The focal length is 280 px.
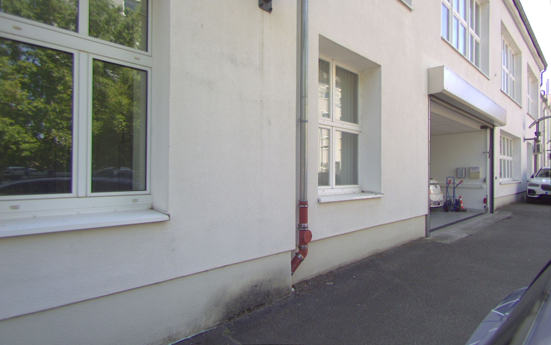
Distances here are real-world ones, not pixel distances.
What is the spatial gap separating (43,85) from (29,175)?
7967mm

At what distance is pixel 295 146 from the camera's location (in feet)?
11.5

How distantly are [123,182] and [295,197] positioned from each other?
78.8 inches

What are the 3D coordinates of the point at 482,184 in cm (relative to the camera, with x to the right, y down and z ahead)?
(806, 55, 1090)

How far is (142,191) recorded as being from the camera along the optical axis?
2696 millimetres

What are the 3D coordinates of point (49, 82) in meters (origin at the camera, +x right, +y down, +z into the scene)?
(-4.42, -1.66, 5.66)

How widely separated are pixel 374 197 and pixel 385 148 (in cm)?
93

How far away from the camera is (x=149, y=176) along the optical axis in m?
2.77

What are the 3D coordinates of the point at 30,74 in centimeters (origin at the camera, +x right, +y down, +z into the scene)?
(-447, -168, 527)

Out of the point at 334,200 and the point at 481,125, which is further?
the point at 481,125

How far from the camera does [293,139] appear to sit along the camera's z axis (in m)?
3.51

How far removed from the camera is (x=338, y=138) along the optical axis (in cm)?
545

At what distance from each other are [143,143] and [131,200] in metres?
0.52

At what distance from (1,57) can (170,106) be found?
3.91 feet

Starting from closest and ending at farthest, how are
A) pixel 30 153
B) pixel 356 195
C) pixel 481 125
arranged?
pixel 356 195, pixel 481 125, pixel 30 153

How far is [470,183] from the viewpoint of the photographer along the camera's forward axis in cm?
1121

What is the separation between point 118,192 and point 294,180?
191 cm

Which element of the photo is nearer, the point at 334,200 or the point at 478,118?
the point at 334,200

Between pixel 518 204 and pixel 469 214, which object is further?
pixel 518 204

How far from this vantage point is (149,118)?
272cm

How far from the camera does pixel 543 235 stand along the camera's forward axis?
679 cm

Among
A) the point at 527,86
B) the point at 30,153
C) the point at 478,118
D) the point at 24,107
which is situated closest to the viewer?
the point at 24,107

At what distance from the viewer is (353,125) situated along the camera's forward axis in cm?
528
